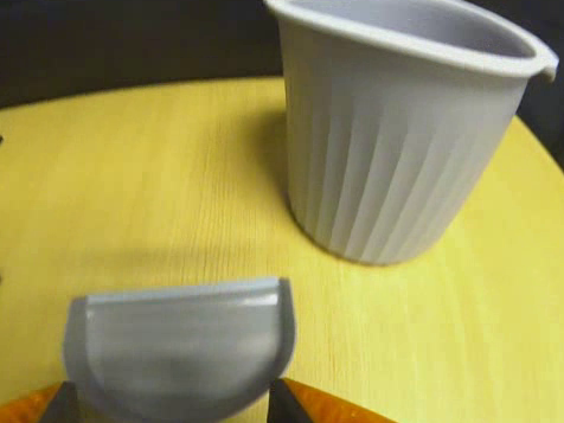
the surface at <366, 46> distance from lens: 18.0 centimeters
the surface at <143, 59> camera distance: 47.3 centimeters
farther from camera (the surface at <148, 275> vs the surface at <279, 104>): the surface at <279, 104>
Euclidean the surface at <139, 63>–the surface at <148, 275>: 35.8 centimeters
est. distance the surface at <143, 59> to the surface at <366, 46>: 40.4 centimeters
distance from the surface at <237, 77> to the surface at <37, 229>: 37.4 centimeters
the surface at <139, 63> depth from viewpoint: 47.8 centimeters
